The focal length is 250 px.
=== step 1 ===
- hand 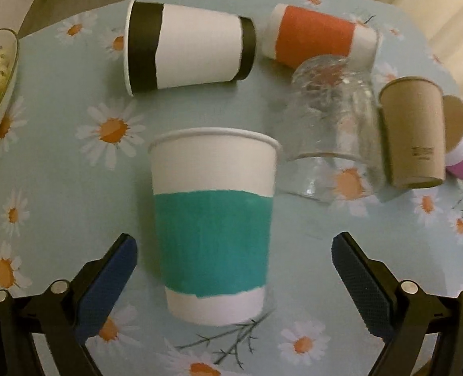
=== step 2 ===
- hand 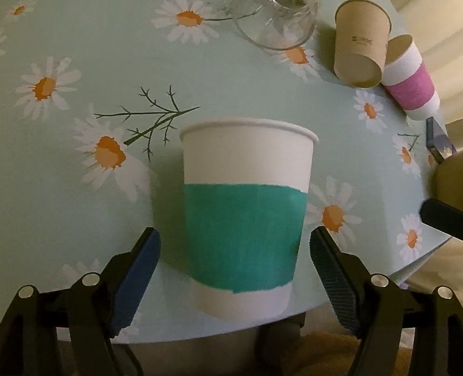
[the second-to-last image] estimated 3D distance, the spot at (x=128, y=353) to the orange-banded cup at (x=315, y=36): 27.3 cm
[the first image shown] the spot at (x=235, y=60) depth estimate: 15.8 cm
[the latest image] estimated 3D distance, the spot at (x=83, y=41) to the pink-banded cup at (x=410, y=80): 32.2 cm
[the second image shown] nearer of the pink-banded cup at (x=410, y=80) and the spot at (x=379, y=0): The pink-banded cup at (x=410, y=80)
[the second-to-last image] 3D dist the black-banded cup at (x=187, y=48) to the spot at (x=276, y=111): 9.0 cm
